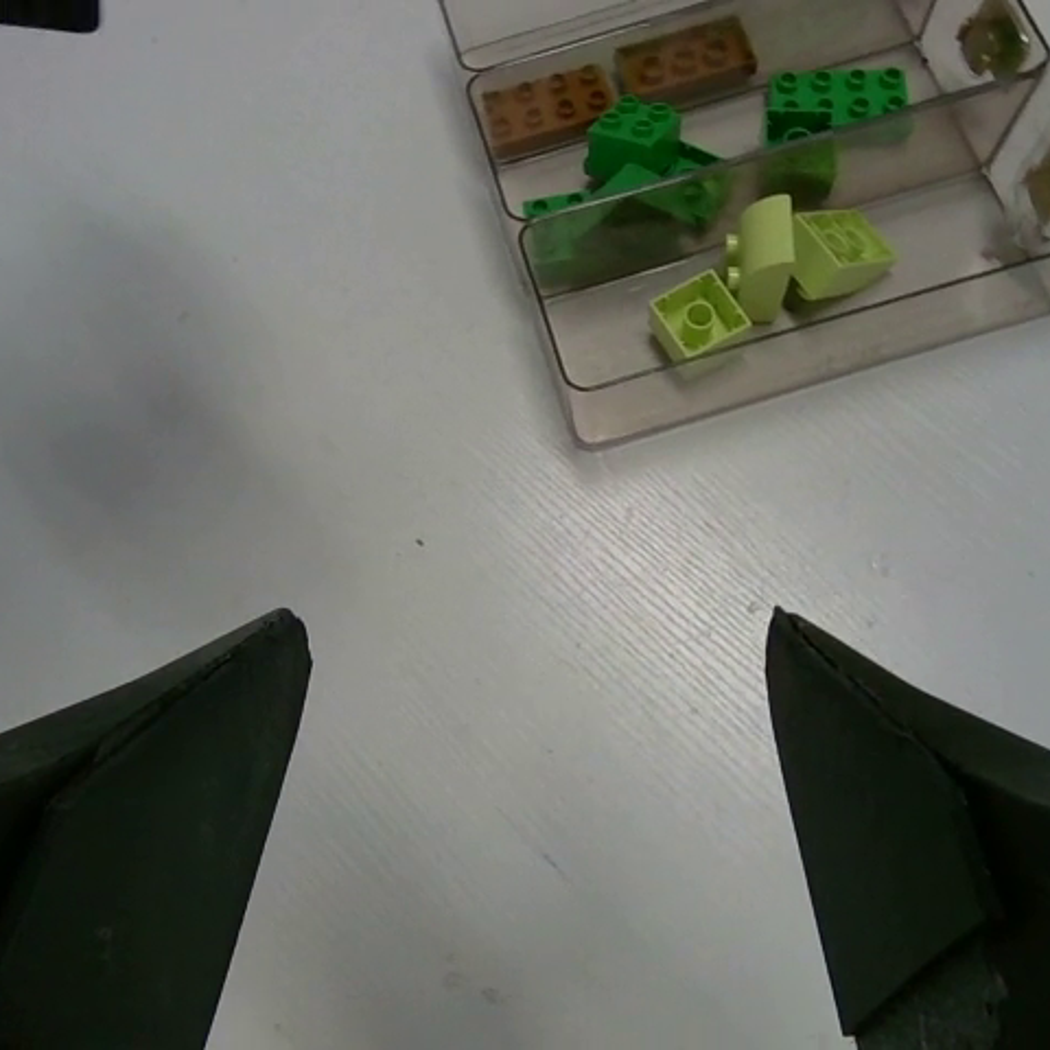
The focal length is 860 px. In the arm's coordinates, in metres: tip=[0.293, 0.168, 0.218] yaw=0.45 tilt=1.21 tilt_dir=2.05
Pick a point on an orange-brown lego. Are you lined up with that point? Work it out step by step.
Orange-brown lego: at (705, 60)
Spot straight below the gripper: (588, 741)
Gap right in the image ≈ 0.058 m
Gap up in the image ≈ 0.320 m
Image right, in the arm's axes = (cos(yaw), sin(yaw)) = (cos(0.45), sin(0.45)) = (0.900, 0.435)
Image up, in the arm's axes = (-sin(yaw), cos(yaw)) = (-0.435, 0.900)
Move = gap right × image right + gap up × image up = 0.058 × (0.900, 0.435) + 0.320 × (-0.435, 0.900) = (-0.087, 0.313) m
Target = tip + move = (0.293, 0.168) + (-0.087, 0.313) = (0.206, 0.481) m
Length of the move = √((-0.087)² + 0.313²) = 0.325 m
Lined up (within 0.02 m)? 0.325 ≥ 0.02, so no
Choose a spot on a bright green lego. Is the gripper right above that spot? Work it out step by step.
Bright green lego: at (841, 250)
Spot straight below the gripper: (588, 741)
Gap right in the image ≈ 0.109 m
Gap up in the image ≈ 0.200 m
Image right, in the arm's axes = (cos(yaw), sin(yaw)) = (cos(0.45), sin(0.45)) = (0.900, 0.435)
Image up, in the arm's axes = (-sin(yaw), cos(yaw)) = (-0.435, 0.900)
Move = gap right × image right + gap up × image up = 0.109 × (0.900, 0.435) + 0.200 × (-0.435, 0.900) = (0.011, 0.227) m
Target = tip + move = (0.293, 0.168) + (0.011, 0.227) = (0.304, 0.395) m
Length of the move = √(0.011² + 0.227²) = 0.227 m
Lined up (within 0.02 m)? 0.227 ≥ 0.02, so no
